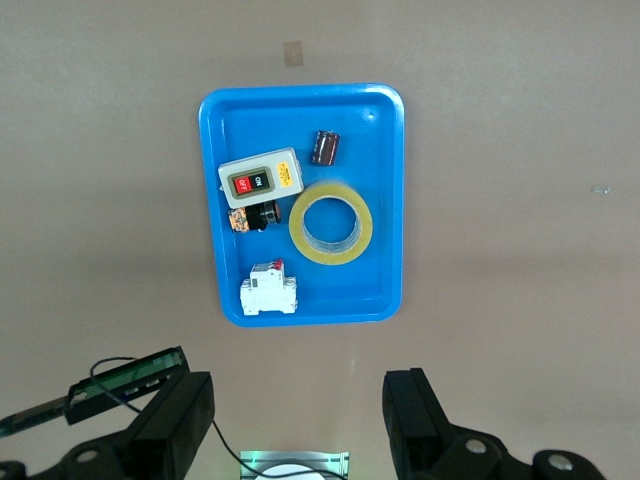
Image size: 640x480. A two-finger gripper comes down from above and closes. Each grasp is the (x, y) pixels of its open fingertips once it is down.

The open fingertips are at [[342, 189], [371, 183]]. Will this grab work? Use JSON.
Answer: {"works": false, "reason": "finger_hits_object"}

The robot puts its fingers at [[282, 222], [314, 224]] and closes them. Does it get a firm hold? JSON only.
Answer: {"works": true}

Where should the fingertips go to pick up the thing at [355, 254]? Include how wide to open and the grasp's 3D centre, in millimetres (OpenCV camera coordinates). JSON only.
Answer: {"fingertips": [[347, 217], [375, 211]], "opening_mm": 39, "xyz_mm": [53, -42, 542]}

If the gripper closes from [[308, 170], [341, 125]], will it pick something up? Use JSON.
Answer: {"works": false, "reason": "blocked"}

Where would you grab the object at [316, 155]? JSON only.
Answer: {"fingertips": [[307, 143], [343, 152]]}

